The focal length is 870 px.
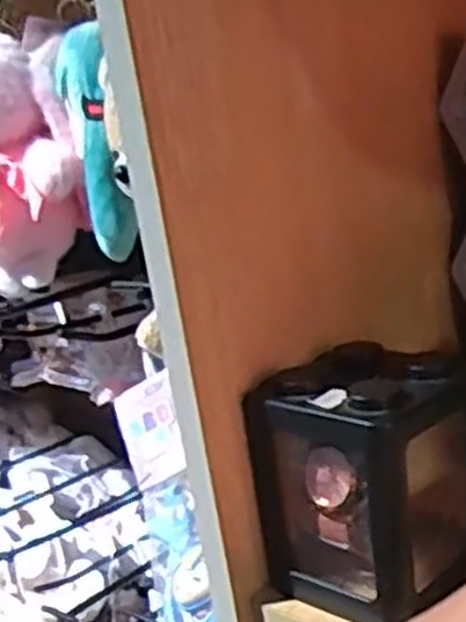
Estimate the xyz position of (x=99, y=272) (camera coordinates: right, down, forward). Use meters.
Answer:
(-0.086, -0.023, 0.591)

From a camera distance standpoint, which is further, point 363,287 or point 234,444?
point 363,287

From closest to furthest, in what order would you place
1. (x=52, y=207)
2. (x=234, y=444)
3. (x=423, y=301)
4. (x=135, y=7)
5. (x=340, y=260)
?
(x=135, y=7) < (x=234, y=444) < (x=340, y=260) < (x=423, y=301) < (x=52, y=207)

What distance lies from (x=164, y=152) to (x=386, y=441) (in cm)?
14.2

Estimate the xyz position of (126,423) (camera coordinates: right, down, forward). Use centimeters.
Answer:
(-6.4, 6.9, 53.9)

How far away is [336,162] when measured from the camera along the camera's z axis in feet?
1.39

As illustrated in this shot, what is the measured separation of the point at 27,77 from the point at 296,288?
22.6 centimetres

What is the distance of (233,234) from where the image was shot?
1.255 feet

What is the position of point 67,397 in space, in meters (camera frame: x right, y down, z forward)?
(-0.185, 0.100, 1.012)

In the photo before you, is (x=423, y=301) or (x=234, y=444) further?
(x=423, y=301)

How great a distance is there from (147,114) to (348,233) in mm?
127

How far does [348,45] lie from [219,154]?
101mm

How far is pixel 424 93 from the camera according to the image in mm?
478

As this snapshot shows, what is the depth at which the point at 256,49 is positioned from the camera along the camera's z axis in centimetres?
38.2

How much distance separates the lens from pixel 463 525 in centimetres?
40.2

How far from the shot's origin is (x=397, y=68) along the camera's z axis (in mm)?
458

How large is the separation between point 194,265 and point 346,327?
0.355ft

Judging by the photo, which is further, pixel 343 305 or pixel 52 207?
pixel 52 207

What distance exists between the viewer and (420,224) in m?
0.48

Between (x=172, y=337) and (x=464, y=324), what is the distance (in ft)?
0.71

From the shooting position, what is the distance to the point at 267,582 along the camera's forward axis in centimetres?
40.2

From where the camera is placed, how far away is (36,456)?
90.7 cm

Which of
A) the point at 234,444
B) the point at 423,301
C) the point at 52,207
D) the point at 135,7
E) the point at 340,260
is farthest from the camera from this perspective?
the point at 52,207
